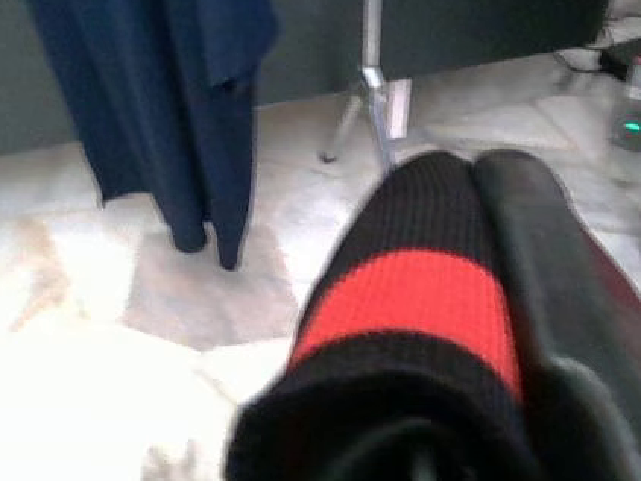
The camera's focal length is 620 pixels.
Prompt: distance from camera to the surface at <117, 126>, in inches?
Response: 33.7 in

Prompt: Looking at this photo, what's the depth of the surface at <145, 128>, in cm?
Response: 74.3 cm

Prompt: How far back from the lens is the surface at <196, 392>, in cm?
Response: 92.2 cm

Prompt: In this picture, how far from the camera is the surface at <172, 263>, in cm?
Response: 108.7 cm

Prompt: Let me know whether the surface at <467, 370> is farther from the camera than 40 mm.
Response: yes

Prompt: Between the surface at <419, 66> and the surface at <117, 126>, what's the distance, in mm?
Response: 512 mm

